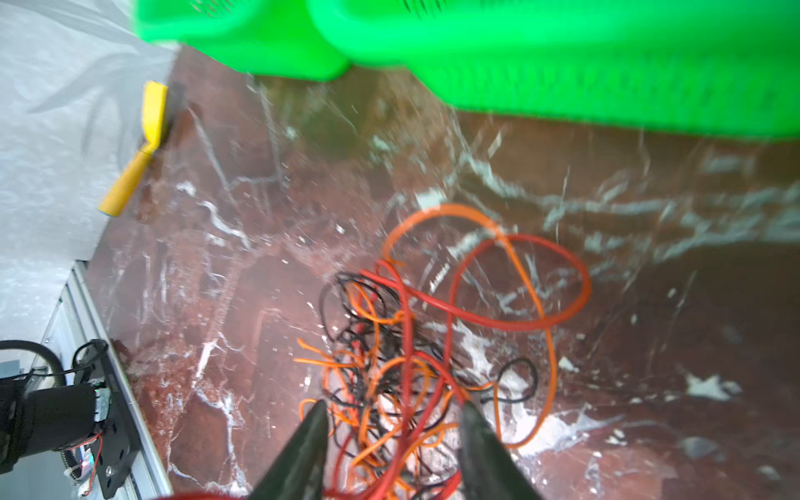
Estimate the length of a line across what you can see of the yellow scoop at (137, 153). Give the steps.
Real size ≈ 19.5 cm
Edge pixels: (113, 215), (164, 85)
Apparent size = √((164 - 113)² + (215 - 85)²) = 140 px
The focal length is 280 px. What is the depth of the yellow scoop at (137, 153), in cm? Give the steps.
Depth = focal length · real size / apparent size = 280 · 19.5 / 140 = 39.0 cm
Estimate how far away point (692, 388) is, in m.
0.12
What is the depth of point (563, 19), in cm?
7.6
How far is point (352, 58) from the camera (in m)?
0.12
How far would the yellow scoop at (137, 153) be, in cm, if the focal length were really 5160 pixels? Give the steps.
Depth = focal length · real size / apparent size = 5160 · 19.5 / 140 = 718.7 cm
